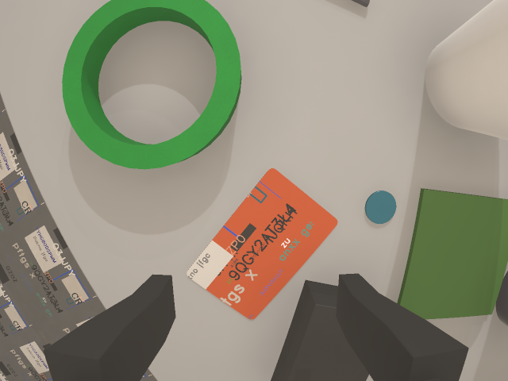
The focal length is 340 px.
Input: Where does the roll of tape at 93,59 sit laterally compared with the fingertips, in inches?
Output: About 3.7in left.
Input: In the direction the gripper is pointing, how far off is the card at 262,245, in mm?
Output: Something like 73mm.
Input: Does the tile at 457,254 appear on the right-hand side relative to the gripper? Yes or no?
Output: Yes.
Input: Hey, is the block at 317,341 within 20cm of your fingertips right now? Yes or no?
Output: Yes.
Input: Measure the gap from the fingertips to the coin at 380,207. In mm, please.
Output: Estimated at 110mm.
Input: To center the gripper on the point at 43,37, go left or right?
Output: Hmm, left.
